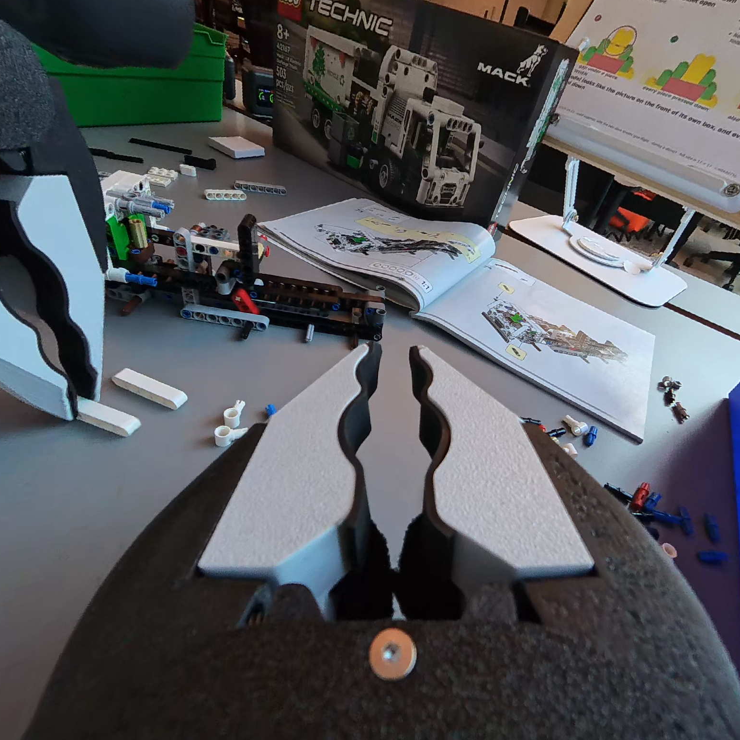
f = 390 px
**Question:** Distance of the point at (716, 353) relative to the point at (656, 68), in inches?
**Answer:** About 11.8 in.

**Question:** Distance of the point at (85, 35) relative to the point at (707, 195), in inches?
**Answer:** About 18.5 in.

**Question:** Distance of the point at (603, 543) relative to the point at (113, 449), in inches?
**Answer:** About 8.1 in.

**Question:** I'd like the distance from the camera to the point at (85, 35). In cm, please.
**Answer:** About 8.8 cm from the camera.

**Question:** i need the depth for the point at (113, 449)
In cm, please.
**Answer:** About 19.1 cm from the camera.

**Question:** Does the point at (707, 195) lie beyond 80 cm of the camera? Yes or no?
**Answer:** No.

